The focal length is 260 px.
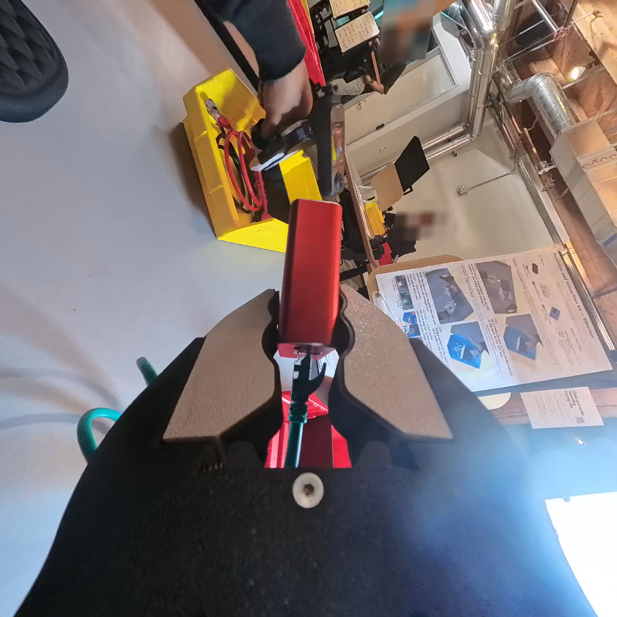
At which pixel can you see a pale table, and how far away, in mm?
[100,250], 236 mm

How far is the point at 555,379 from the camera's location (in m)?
0.52

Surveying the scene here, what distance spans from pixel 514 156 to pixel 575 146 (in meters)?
1.82

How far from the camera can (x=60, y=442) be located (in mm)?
178

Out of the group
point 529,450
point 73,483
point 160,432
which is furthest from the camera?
point 529,450

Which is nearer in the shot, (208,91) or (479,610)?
(479,610)

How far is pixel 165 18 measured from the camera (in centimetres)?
41.5

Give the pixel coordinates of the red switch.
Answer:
(310, 260)

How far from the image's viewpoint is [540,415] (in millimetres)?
2077

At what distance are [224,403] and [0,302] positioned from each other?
0.21 metres

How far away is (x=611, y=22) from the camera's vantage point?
241.7 centimetres

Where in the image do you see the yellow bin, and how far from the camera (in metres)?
[213, 173], 0.352 metres

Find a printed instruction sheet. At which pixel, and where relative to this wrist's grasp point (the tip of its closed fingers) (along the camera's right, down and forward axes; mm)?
(500, 317), offset (416, 27, 415)

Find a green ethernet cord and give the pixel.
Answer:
[295,434]

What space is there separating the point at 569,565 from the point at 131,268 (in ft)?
2.78

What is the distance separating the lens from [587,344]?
54.5 cm

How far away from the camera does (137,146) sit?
302mm

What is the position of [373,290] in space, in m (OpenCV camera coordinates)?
(0.151, -0.042, 0.596)

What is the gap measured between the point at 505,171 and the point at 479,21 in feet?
6.65

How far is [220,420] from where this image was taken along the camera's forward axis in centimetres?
6.6

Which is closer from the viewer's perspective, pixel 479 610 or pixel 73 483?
pixel 479 610

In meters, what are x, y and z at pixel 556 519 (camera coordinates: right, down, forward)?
(0.476, 0.404, 0.497)
